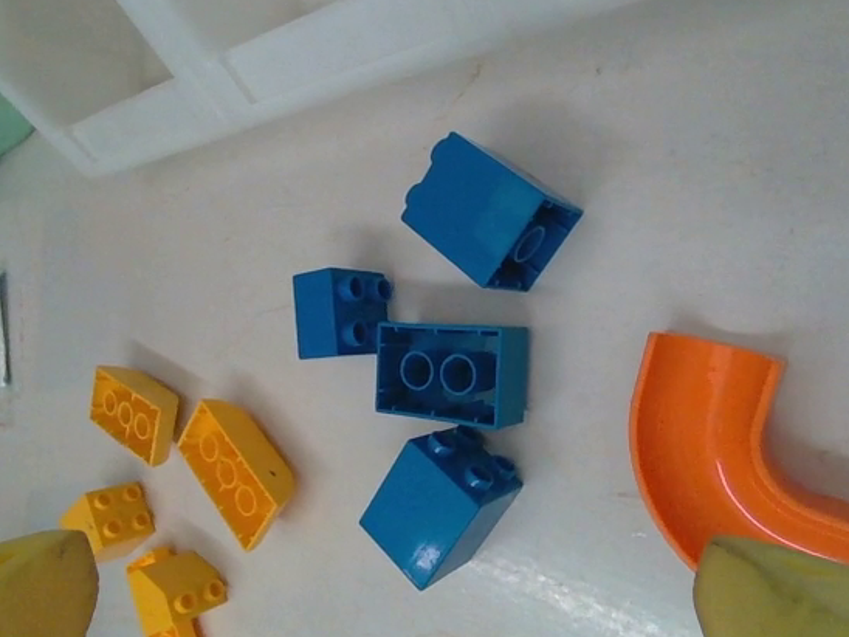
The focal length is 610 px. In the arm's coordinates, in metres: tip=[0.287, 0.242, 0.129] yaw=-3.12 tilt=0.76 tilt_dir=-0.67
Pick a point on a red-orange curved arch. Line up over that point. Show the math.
Red-orange curved arch: pixel (705, 473)
Going straight down, the gripper lands at: (617, 453)
Offset right in the image ≈ 0.027 m
Offset up in the image ≈ -0.001 m
Image right, in the arm's axes = (cos(yaw), sin(yaw)) = (cos(-3.12), sin(-3.12)) = (-1.000, -0.022)
Image up, in the arm's axes = (-sin(yaw), cos(yaw)) = (0.022, -1.000)
Move = offset right · image right + offset up · image up = 0.027 · (-1.000, -0.022) + (-0.001) · (0.022, -1.000) = (-0.027, 0.000) m
Goal = tip + move = (0.287, 0.242) + (-0.027, 0.000) = (0.260, 0.242) m
Length of the move = √((-0.027)² + 0.000²) = 0.027 m
Lined up already (within 0.02 m)? 0.027 ≥ 0.02, so no
